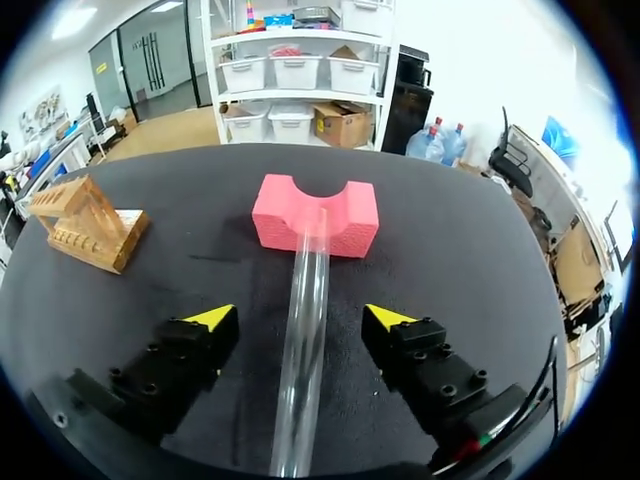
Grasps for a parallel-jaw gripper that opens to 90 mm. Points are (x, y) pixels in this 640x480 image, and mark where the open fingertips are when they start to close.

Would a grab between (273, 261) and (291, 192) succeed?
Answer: Yes

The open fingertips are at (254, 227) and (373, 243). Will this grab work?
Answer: Yes

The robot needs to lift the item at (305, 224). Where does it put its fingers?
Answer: [[252, 235], [373, 245]]

